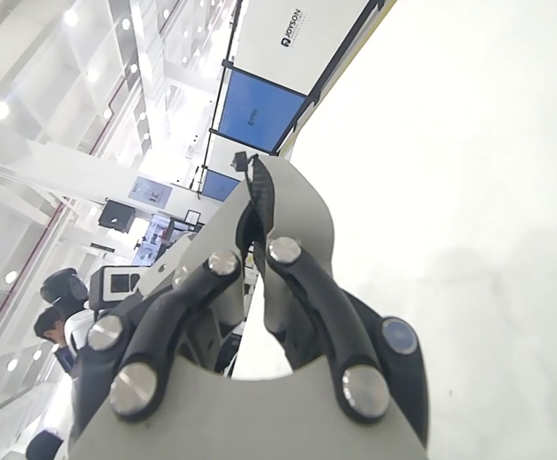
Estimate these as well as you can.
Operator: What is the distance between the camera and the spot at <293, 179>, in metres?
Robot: ~0.112 m.
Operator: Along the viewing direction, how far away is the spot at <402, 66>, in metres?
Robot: ~0.304 m.
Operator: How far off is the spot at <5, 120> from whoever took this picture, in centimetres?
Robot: ~337.0 cm.
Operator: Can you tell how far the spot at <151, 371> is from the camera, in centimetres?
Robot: ~6.5 cm.
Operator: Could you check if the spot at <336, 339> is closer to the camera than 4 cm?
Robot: Nope.
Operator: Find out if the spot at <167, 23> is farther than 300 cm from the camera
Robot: Yep.
